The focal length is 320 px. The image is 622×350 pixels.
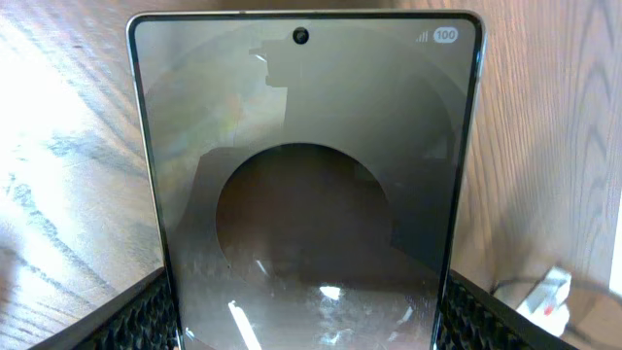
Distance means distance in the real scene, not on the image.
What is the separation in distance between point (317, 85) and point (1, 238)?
0.19 metres

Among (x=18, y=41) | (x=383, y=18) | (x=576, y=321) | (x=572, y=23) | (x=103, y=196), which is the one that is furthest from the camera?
(x=576, y=321)

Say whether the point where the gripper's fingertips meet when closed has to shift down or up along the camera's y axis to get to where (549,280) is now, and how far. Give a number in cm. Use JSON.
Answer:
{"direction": "down", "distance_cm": 15.4}

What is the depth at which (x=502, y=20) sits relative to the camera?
0.887ft

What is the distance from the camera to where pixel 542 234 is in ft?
1.61

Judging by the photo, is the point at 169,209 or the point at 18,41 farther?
the point at 18,41

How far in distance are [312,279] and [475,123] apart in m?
0.28

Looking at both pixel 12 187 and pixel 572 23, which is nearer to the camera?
pixel 12 187

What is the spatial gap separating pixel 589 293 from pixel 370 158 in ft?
3.10

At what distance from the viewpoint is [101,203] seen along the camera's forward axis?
177 millimetres

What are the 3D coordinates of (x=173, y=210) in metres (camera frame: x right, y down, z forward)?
(-0.037, 0.009, 0.085)

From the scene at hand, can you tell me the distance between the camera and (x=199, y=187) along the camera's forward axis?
0.08 meters

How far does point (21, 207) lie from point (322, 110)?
0.18 metres

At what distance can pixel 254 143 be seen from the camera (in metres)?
0.08

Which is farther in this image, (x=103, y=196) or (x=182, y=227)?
(x=103, y=196)

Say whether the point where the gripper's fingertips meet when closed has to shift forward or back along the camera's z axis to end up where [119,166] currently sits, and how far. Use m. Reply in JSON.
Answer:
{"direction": "forward", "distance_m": 0.079}

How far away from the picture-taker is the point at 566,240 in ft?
1.82

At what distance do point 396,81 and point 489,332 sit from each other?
6.3 cm

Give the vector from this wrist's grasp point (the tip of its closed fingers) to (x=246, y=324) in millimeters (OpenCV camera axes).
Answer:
(-19, 11, 0)

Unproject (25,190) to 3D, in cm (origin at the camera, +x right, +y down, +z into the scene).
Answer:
(-14.6, 0.7, 15.8)

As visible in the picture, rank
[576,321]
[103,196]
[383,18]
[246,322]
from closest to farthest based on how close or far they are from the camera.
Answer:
[383,18] < [246,322] < [103,196] < [576,321]

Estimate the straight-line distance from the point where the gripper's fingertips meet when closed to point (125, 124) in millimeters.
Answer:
137

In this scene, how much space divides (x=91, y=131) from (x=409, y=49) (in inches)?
6.45

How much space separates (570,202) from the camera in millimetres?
497

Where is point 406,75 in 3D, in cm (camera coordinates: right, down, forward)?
(2.2, -2.3, 7.3)

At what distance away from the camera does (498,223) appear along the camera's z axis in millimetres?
405

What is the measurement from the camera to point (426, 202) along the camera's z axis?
82 mm
